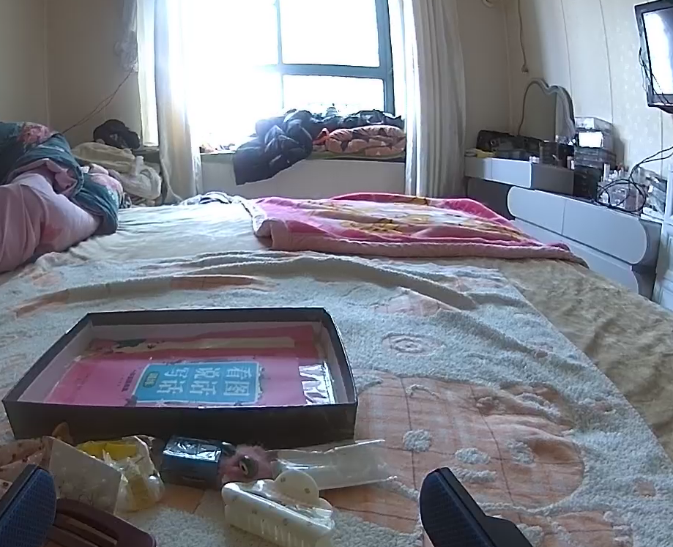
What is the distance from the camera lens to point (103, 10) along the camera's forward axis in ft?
8.204

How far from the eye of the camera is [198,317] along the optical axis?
0.525 meters

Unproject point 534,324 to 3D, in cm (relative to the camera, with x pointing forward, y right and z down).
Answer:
(59.9, 28.7, 6.1)

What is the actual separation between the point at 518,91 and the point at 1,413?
3381mm

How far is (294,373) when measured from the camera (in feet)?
1.482

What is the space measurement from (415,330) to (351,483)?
0.313 meters

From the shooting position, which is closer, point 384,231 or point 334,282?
point 334,282

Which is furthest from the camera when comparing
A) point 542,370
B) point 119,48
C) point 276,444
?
point 119,48

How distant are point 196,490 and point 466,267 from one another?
0.727 metres

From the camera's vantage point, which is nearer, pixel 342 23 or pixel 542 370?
pixel 542 370

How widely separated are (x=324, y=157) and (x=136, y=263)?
7.412ft

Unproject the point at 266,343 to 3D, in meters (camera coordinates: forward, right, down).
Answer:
(0.520, -0.081, 0.082)

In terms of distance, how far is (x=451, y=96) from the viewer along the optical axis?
113.25 inches

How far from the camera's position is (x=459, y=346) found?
523 millimetres

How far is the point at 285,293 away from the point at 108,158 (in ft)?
6.866

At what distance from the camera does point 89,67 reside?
2574 millimetres

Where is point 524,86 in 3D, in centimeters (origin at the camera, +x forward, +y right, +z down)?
(279.4, 137.5, -134.1)

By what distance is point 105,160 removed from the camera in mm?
2257

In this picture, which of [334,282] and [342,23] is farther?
[342,23]

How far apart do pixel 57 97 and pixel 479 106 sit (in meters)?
2.961

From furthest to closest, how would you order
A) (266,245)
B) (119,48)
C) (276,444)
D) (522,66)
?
(522,66) → (119,48) → (266,245) → (276,444)

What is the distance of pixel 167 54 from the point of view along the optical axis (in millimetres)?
2518

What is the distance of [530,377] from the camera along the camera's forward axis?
1.475ft
